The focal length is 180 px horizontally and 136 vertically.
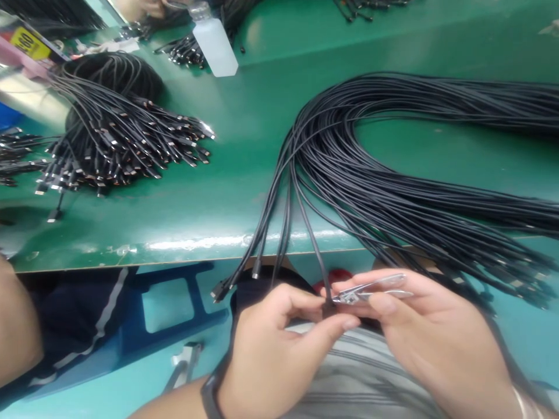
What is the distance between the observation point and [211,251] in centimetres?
24.2

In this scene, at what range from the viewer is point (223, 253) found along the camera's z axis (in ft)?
0.781

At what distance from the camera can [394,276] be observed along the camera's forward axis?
13.9cm

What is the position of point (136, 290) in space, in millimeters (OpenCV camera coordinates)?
(-421, 317, 548)

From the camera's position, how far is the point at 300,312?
168 mm

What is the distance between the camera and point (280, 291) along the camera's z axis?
14.8 cm

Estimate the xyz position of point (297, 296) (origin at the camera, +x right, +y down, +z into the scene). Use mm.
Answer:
(15, 92, 146)

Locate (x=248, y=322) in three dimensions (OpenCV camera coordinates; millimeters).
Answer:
(-23, 112, 139)

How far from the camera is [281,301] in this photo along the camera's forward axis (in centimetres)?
14.2

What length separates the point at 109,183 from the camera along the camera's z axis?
12.25 inches

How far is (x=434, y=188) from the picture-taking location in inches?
8.24

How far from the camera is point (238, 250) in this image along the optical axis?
23.7 cm
